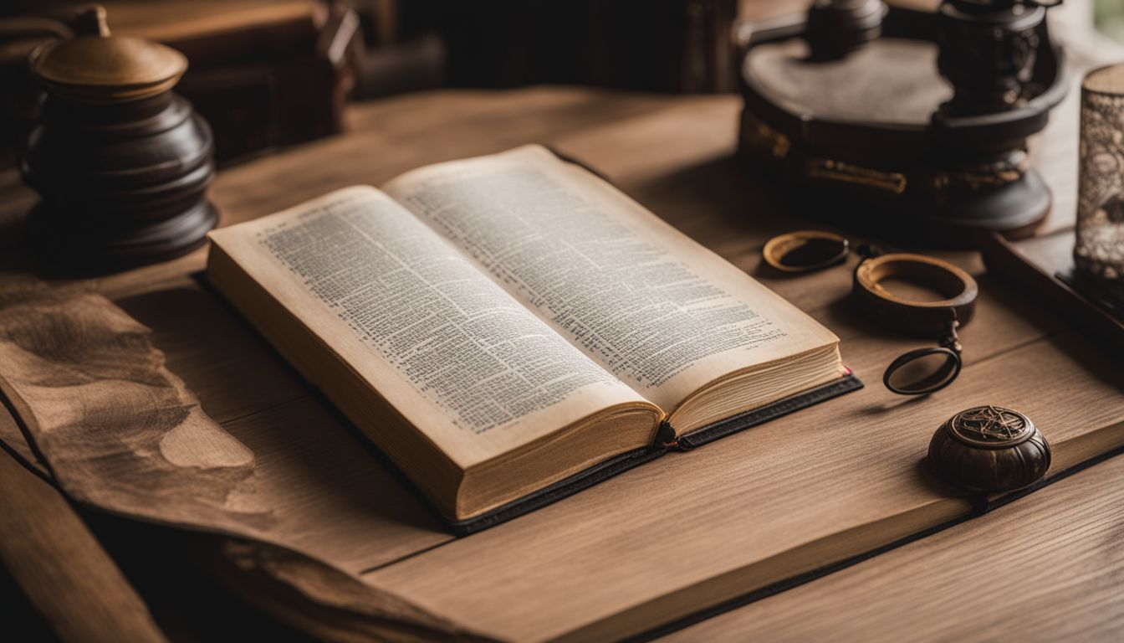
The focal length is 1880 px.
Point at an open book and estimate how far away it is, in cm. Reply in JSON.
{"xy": [517, 326], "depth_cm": 86.4}
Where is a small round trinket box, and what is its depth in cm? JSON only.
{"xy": [989, 450], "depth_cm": 80.8}
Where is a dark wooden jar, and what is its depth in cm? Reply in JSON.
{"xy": [114, 153], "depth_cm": 96.0}
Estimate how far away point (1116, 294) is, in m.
0.92
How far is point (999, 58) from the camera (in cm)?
95.0
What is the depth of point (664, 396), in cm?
83.3
